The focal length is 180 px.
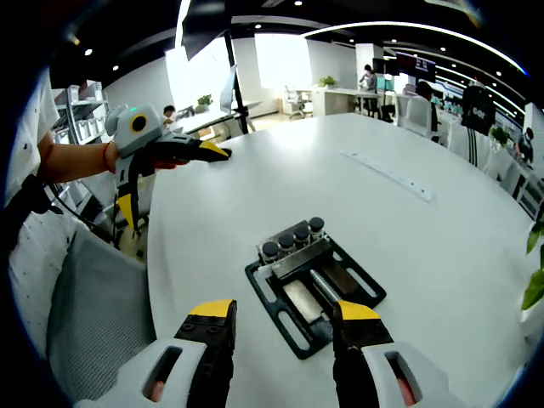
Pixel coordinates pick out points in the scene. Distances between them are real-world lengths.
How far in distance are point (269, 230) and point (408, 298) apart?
243 millimetres

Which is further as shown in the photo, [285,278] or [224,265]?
[224,265]

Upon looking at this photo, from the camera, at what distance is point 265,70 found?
3511mm

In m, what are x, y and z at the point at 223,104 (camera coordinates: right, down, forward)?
(-0.310, -0.617, 0.816)

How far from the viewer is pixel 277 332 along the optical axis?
179 mm

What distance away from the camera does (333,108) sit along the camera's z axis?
329.7 cm

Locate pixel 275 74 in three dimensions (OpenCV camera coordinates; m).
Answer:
(-0.122, -3.767, 3.689)

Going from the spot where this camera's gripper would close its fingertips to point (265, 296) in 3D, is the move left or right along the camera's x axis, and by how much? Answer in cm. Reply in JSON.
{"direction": "left", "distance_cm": 2.3}

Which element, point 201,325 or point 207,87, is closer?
point 201,325

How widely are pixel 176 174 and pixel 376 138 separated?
29.96 inches

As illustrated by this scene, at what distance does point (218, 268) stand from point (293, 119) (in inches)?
167.71

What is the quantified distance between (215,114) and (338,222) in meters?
0.86

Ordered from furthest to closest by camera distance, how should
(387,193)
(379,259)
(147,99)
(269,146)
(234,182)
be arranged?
1. (147,99)
2. (269,146)
3. (234,182)
4. (387,193)
5. (379,259)

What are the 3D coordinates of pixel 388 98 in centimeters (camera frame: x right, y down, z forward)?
(253.4, -278.7, 300.2)

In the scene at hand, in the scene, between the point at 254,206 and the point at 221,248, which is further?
the point at 254,206

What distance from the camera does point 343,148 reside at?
0.53 m

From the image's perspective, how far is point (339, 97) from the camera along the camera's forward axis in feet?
10.42

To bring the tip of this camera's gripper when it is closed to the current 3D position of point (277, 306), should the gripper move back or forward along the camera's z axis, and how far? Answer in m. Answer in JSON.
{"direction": "forward", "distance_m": 0.077}

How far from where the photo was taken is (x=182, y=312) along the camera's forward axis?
0.663 feet

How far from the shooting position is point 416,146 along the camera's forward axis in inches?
21.19

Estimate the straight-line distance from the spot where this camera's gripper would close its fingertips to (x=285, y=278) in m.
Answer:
0.06

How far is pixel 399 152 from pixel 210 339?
26.60 inches

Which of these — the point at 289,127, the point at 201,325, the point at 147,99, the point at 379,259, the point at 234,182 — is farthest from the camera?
the point at 147,99

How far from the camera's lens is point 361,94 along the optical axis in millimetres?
2601

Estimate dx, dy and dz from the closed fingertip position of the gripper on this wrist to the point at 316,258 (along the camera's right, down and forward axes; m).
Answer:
(0.037, -0.013, 0.074)

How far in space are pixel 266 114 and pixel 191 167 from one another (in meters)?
4.59

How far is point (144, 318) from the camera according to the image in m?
0.20
